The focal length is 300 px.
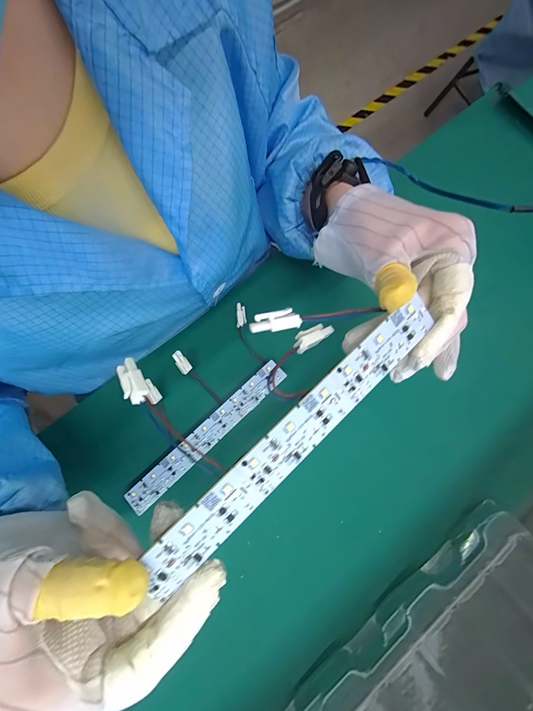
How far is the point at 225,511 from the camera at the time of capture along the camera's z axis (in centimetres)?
13.7

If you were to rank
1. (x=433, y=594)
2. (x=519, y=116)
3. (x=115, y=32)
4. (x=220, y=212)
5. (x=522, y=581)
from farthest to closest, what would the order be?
(x=519, y=116) → (x=522, y=581) → (x=433, y=594) → (x=220, y=212) → (x=115, y=32)

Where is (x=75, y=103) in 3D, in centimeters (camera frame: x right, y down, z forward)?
(-9.8, -13.0, 15.3)

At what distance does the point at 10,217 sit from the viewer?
0.477ft

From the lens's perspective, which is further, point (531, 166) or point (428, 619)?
point (531, 166)

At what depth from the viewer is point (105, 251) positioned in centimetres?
17.6

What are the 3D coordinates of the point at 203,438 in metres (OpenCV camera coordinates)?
(-0.063, 0.083, 0.294)

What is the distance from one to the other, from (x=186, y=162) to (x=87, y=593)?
0.681 feet

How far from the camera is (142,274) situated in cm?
19.6

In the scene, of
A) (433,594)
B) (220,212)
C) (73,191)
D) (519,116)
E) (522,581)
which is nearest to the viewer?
(73,191)

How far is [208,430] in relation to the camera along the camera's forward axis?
0.969 feet

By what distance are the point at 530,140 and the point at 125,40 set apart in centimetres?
51.0

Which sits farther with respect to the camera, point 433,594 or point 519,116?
point 519,116

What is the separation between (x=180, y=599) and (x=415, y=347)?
16.4 centimetres

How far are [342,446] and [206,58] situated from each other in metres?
0.586

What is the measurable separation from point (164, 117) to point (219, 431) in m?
0.245

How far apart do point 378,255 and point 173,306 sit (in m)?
0.162

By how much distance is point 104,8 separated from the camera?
0.129 meters

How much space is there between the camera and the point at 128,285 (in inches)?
7.65

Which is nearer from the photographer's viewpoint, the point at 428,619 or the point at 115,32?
the point at 115,32

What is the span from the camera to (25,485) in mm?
175

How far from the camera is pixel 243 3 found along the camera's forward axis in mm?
193

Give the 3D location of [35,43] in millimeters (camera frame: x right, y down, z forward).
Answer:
(-106, -143, 136)
